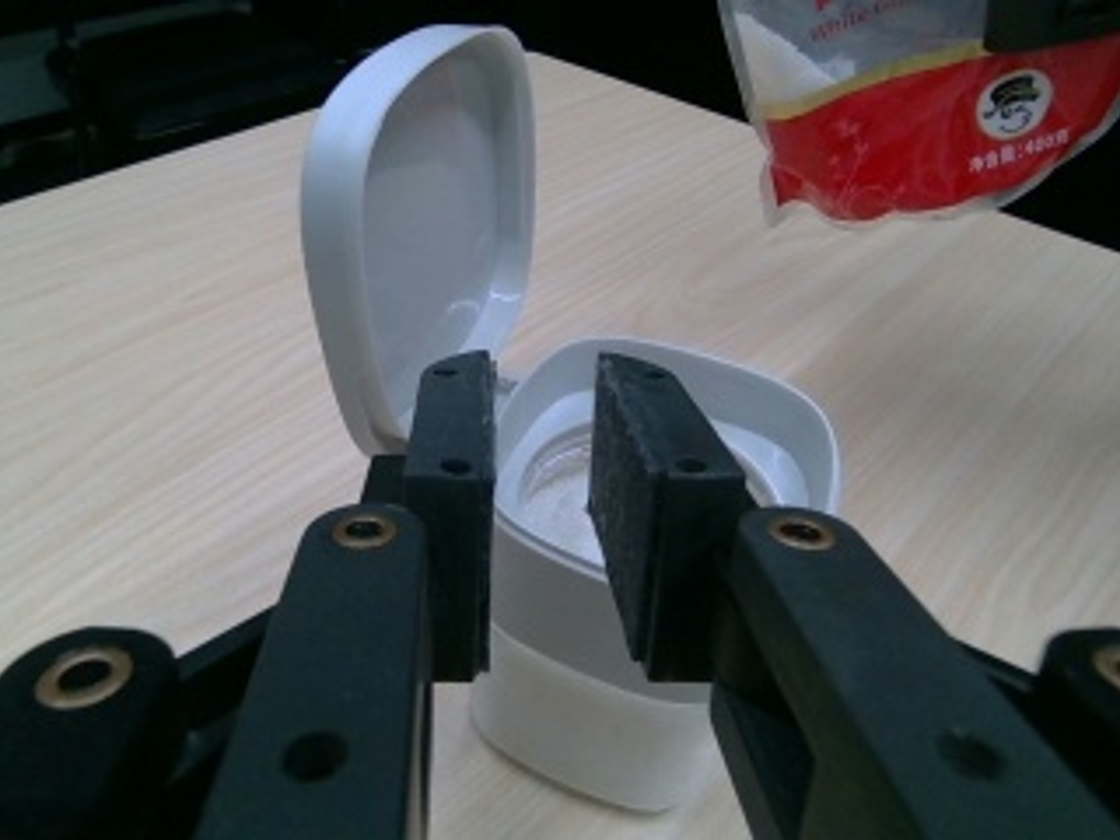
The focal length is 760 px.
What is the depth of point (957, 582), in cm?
26.5
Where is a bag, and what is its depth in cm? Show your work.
Location: (911, 127)
Opposite edges: (750, 112), (1118, 112)
Span in pixels = 1118 - 750 = 368 px
Physical span ≈ 12.2 cm
Depth = focal length · physical span / span in pixels = 760 · 12.2 / 368 = 25.2 cm
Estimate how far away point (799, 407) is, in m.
0.178
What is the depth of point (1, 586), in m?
0.255
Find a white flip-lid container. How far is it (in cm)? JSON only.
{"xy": [418, 166], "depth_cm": 14.8}
